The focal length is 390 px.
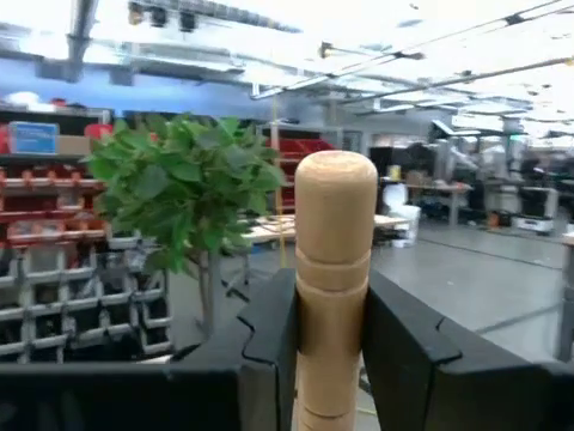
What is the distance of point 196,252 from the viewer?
1.521 feet

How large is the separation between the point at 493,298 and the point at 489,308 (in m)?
0.256

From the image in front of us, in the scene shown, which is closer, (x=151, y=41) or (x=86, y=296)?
(x=86, y=296)

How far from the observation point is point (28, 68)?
416.4 centimetres

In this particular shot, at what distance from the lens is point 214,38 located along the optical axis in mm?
4527

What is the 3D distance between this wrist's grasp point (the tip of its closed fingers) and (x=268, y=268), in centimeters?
384.7

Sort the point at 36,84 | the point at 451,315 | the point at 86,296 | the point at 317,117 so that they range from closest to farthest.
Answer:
the point at 86,296
the point at 451,315
the point at 36,84
the point at 317,117

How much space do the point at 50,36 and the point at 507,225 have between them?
641.3cm

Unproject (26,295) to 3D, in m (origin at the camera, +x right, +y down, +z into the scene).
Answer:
(-1.246, 0.381, 1.823)

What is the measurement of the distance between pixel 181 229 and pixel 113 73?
16.027 feet

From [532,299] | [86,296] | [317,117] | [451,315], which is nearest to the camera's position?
[86,296]

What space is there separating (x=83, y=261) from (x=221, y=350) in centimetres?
218.7

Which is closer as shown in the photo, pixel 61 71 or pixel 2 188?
pixel 2 188

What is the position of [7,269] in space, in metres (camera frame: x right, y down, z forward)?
(-1.319, 0.257, 1.796)

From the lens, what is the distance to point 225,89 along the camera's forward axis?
5206 mm

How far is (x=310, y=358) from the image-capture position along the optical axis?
95mm

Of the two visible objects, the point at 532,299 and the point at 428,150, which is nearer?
the point at 532,299

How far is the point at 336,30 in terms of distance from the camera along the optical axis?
14.343 ft

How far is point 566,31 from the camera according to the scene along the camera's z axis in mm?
3625

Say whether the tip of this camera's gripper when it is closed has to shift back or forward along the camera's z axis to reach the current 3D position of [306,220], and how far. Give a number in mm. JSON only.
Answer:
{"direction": "back", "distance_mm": 26}

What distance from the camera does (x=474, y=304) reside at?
324.1 cm

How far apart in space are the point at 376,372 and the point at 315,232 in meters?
0.034

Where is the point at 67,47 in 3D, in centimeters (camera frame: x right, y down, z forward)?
(-232.5, -177.8, 404.2)

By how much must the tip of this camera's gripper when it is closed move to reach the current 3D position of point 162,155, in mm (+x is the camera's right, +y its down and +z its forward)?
(-137, -80, 281)

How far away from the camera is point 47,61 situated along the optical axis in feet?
13.887

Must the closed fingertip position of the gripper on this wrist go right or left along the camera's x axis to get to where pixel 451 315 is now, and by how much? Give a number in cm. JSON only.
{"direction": "right", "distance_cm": 129.4}

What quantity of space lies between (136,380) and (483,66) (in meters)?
5.760
